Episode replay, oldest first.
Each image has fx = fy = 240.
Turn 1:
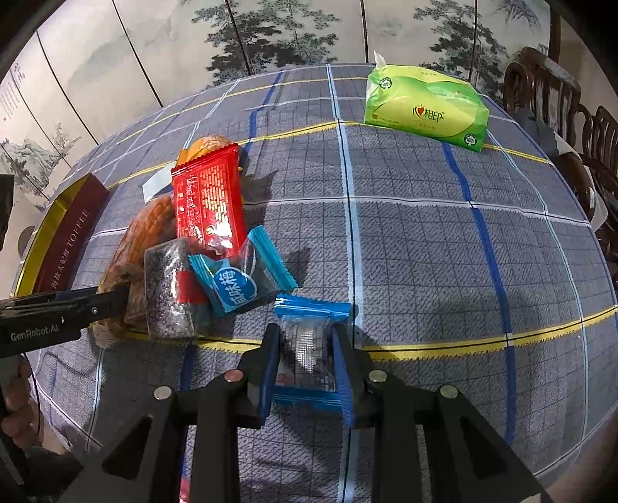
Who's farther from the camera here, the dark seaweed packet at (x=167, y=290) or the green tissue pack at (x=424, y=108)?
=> the green tissue pack
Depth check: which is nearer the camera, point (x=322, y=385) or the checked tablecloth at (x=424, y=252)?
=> point (x=322, y=385)
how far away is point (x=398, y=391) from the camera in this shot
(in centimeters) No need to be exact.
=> 7 cm
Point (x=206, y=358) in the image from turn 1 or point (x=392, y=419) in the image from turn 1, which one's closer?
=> point (x=392, y=419) in the image from turn 1
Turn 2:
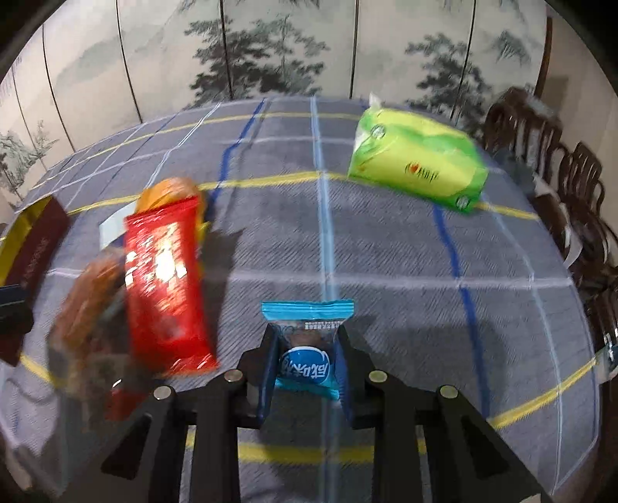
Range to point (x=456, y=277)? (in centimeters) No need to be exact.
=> 15 cm
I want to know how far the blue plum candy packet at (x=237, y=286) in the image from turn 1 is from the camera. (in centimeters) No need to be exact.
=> 12 cm
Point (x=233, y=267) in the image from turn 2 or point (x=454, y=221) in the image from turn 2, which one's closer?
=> point (x=233, y=267) in the image from turn 2
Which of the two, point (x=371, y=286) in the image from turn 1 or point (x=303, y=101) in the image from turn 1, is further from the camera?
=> point (x=303, y=101) in the image from turn 1
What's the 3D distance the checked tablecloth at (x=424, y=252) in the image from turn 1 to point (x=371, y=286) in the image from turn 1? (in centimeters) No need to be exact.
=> 5 cm
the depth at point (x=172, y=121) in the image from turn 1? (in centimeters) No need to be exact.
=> 35 cm
